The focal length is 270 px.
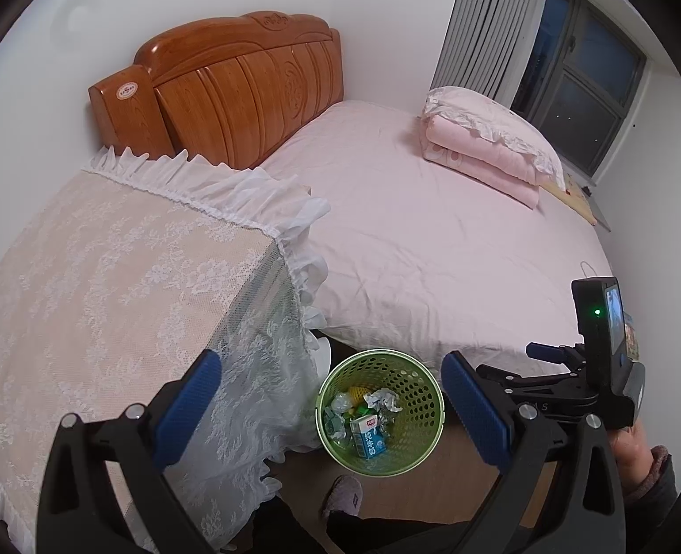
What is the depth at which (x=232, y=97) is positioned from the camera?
0.65m

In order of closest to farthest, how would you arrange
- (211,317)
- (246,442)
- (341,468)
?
(211,317)
(246,442)
(341,468)

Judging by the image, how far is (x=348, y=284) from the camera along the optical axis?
2.237 feet

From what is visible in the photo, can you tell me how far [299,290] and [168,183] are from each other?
27.5cm

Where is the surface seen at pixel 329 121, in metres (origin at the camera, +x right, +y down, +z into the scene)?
(-0.052, -0.806, 1.252)

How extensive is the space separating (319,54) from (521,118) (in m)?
1.08

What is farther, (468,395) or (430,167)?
(430,167)

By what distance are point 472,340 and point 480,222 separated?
511 millimetres

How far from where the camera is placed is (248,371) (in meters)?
0.34

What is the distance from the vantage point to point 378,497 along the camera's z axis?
76.7cm

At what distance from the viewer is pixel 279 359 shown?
1.333 ft

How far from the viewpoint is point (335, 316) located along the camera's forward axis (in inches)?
26.01

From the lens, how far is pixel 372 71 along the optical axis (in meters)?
1.36

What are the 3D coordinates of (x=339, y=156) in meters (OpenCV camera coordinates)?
(0.000, -0.488, 1.037)

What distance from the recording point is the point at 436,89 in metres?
1.14

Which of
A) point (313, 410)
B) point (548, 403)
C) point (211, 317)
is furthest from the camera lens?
point (313, 410)

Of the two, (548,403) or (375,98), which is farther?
(375,98)

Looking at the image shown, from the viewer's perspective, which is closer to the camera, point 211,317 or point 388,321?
point 211,317

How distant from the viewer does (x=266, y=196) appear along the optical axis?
338mm

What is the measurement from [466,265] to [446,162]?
0.60 meters

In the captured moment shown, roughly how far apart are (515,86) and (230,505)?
2.70m

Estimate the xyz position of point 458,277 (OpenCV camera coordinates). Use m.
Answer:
(0.345, -0.001, 0.747)

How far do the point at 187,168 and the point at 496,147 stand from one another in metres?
1.16
